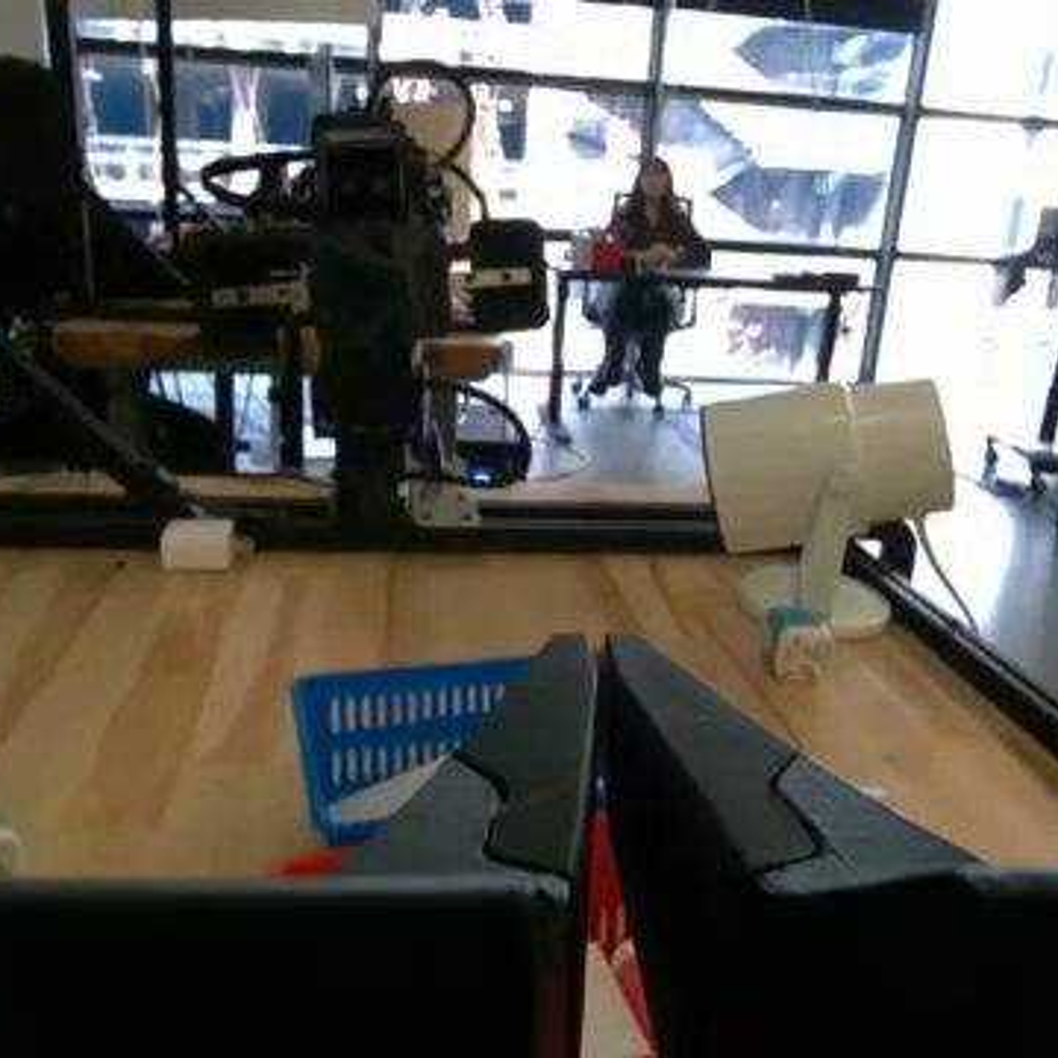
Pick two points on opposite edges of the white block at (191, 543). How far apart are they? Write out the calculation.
True size ≈ 5.1 cm
Endpoints: (160, 543), (233, 543)
Apparent size = 233 − 160 = 73 px
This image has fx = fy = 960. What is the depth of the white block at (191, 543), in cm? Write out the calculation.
Depth = focal length × true size ÷ apparent size = 960 × 5.1 ÷ 73 = 67.1 cm
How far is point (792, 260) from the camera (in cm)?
429.6
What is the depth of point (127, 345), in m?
1.64
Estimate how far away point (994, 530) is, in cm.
353.9
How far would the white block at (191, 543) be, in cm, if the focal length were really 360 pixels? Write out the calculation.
Depth = focal length × true size ÷ apparent size = 360 × 5.1 ÷ 73 = 25.2 cm
